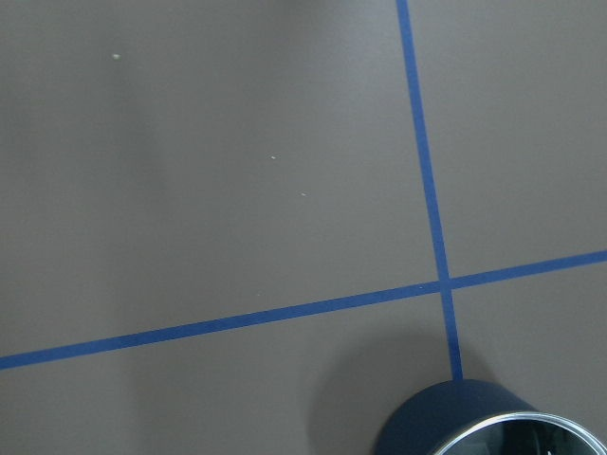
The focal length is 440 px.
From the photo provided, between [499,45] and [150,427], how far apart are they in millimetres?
448

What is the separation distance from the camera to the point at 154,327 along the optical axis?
364 mm

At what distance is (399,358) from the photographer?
388mm

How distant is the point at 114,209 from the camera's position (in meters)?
0.36

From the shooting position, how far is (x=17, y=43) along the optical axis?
0.35m

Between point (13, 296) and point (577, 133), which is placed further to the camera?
point (577, 133)

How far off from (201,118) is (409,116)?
0.586ft

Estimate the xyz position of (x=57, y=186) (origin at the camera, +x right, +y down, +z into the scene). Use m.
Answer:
(-0.198, -0.035, 0.353)

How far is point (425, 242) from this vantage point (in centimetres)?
39.0

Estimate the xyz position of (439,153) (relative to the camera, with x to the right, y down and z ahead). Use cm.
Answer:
(12.0, -6.8, 39.0)

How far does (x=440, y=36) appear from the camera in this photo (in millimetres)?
388

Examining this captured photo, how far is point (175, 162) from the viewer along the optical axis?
0.36m

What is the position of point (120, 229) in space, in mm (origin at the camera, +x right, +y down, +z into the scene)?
(-149, 0, 360)

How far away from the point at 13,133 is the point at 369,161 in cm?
29.0

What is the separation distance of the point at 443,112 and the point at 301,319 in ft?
0.72

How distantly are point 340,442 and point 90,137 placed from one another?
331mm

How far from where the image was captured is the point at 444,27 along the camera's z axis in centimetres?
38.8

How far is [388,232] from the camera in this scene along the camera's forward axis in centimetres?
38.6

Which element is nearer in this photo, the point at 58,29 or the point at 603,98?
the point at 58,29

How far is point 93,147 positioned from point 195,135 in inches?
3.23

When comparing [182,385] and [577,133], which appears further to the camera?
[577,133]
